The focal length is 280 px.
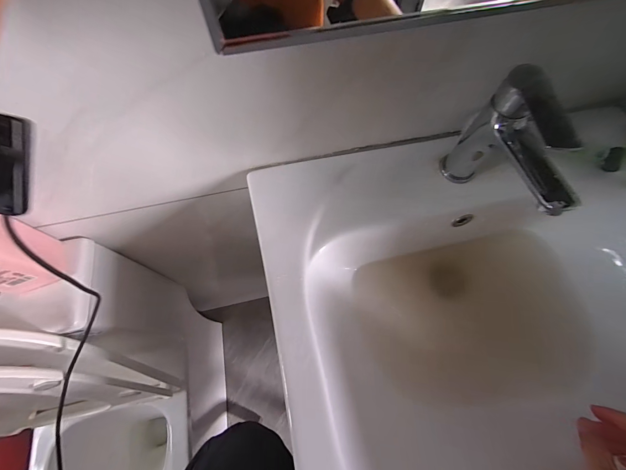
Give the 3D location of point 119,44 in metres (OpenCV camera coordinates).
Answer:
(-0.155, -0.152, 0.225)

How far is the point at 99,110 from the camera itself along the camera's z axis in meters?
0.275

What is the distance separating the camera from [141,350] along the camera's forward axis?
0.662m

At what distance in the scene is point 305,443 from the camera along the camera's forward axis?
279 millimetres

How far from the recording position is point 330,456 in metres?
0.274

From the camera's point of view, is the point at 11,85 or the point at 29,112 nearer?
the point at 11,85

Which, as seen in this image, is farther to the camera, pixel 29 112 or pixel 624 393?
pixel 624 393

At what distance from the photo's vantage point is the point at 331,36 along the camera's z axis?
5.15 inches

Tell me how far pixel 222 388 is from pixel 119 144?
0.935 metres

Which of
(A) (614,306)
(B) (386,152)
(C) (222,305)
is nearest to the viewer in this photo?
(B) (386,152)

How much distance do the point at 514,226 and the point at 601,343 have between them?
1.135 ft

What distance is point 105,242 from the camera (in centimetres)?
48.3

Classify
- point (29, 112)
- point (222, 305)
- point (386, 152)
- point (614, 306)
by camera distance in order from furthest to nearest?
1. point (222, 305)
2. point (614, 306)
3. point (386, 152)
4. point (29, 112)

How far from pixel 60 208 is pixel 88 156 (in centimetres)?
12.5

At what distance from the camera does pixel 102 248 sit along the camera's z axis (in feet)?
1.576

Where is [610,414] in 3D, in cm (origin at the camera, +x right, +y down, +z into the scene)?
(30.9, 18.6, 29.2)

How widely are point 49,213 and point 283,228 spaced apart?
0.334 m

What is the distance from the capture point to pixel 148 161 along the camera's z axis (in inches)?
13.93

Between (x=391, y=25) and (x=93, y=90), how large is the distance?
0.272 meters

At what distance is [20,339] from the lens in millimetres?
377

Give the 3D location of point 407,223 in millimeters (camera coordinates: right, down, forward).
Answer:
(138, -17, 413)

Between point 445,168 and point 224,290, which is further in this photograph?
point 224,290

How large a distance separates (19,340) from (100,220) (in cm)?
18.8
